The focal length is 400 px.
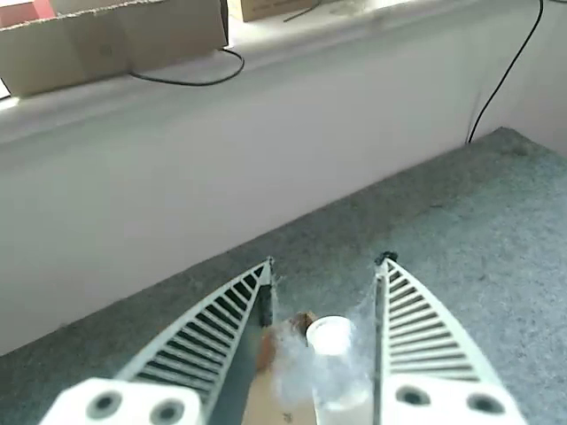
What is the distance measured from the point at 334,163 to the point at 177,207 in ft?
0.739

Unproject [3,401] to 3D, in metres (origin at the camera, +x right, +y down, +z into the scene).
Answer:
(-0.289, 0.197, 0.411)

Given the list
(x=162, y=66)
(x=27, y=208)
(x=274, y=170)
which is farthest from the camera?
(x=274, y=170)

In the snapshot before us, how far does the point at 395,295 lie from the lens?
0.108 meters

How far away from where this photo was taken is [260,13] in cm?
44.5

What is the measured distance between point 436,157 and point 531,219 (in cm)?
18.5

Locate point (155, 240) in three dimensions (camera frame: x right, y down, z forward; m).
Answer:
(-0.154, 0.035, 0.484)

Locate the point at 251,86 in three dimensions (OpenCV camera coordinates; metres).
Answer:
(-0.035, -0.139, 0.443)

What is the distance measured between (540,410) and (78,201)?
1.558 feet

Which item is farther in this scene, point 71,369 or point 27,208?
point 71,369

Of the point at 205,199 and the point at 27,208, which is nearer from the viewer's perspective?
the point at 27,208

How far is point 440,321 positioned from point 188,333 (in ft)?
0.201

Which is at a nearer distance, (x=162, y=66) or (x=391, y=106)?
(x=162, y=66)

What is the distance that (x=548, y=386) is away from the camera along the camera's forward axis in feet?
1.169

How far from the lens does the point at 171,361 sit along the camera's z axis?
9.0 centimetres

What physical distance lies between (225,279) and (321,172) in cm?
19.7

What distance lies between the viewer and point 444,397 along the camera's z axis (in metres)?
0.074

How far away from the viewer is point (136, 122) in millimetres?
403

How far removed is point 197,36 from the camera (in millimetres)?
335

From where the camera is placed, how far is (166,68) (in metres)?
0.347

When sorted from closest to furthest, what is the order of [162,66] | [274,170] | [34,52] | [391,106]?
1. [34,52]
2. [162,66]
3. [274,170]
4. [391,106]

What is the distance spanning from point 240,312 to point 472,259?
444 mm

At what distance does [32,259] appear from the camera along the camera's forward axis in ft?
1.384
